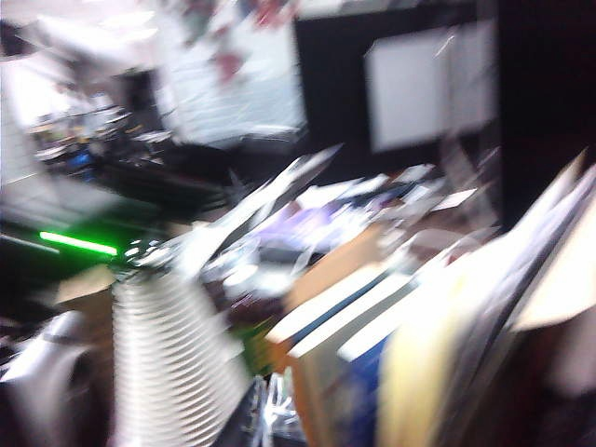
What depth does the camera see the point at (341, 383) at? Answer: Estimated at 37.9 centimetres.
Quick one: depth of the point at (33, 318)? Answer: It's about 20.9 centimetres away.
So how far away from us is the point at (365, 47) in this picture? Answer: About 97.9 centimetres from the camera.
